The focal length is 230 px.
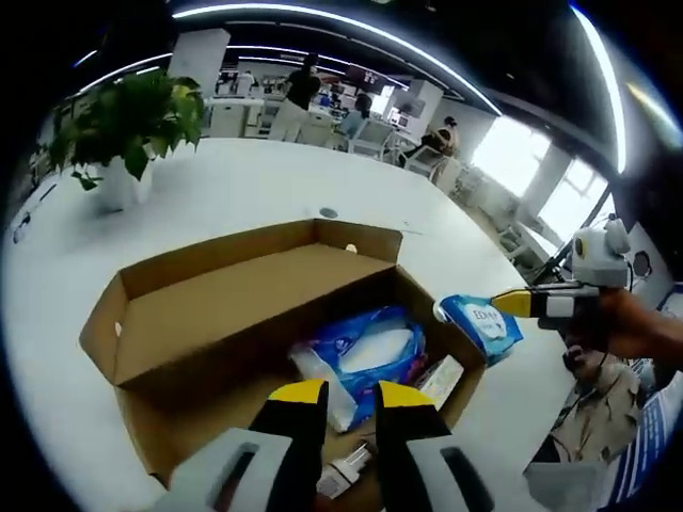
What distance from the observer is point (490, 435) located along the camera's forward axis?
21.6 centimetres

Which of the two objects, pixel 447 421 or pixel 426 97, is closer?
pixel 447 421

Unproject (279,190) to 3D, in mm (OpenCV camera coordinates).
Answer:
(-168, -200, 471)

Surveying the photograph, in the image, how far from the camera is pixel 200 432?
0.133 m

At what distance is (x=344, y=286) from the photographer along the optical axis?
0.204 metres

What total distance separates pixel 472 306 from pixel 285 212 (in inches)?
15.10

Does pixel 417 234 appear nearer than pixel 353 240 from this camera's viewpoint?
No

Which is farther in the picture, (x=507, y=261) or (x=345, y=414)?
(x=507, y=261)

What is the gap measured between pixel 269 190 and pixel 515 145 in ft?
16.144

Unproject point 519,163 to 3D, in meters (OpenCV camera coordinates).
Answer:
(3.264, -2.223, 3.060)

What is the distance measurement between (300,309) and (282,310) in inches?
0.66

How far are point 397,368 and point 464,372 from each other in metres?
0.091

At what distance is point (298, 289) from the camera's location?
0.198m

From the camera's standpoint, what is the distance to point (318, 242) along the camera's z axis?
346 millimetres

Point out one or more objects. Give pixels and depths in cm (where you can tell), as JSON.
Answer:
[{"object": "potted plant", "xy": [129, 118]}, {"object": "brown cardboard shoe box", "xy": [213, 309], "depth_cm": 16.1}, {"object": "wipes pack", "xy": [482, 323], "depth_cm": 31.6}]

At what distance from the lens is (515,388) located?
29.0cm

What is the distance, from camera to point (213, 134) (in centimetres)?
197.3

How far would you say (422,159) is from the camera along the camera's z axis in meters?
2.334
